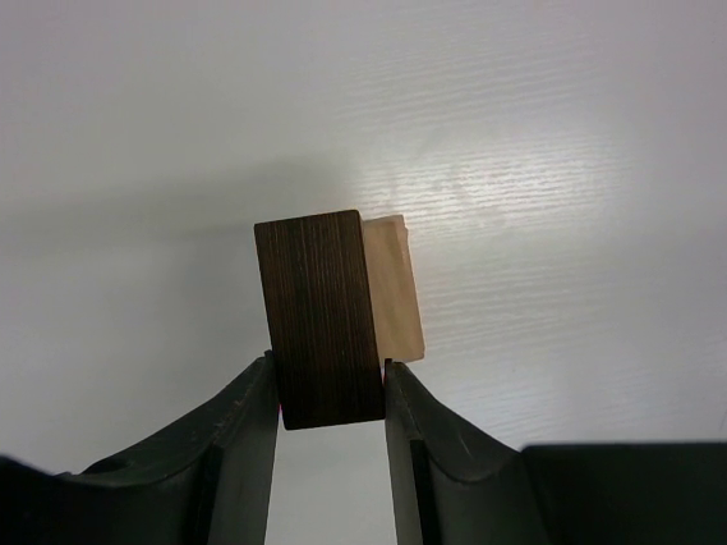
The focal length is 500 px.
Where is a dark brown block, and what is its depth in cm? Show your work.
Pixel: (311, 256)
Edge pixels: (307, 217), (333, 424)
Apparent size = sqrt((333 - 307)^2 + (424 - 217)^2) = 209 px
Actual size ≈ 5.8 cm
Distance from the camera = focal length * actual size / apparent size = 500 * 5.8 / 209 = 13.9 cm
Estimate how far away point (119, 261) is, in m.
0.27
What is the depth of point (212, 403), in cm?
10.6
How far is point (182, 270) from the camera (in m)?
0.27
